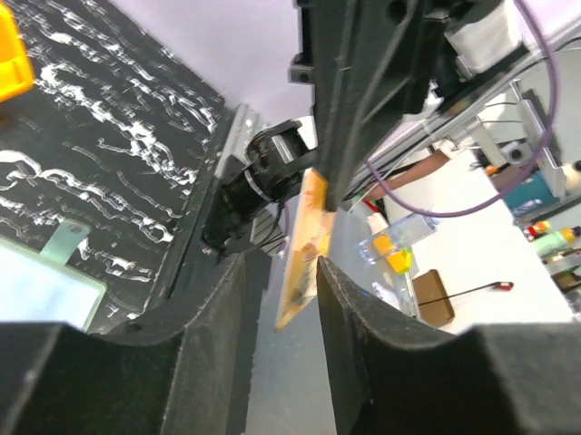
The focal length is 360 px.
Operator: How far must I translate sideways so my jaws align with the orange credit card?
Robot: right: 1.2 centimetres
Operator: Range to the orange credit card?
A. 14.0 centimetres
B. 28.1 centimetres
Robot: A
